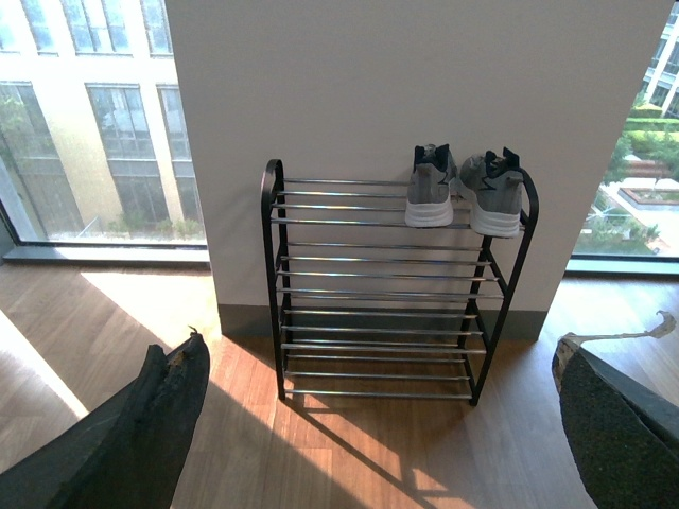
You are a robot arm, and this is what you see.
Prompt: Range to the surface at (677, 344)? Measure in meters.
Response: 1.134 m

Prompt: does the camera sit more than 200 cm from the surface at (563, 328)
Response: no

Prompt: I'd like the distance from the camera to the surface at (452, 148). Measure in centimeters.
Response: 83.1 cm

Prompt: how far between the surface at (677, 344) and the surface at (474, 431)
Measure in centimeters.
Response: 67.8 cm

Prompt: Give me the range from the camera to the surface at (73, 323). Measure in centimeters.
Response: 117.2 cm

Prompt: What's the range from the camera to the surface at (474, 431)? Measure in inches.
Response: 35.7 in

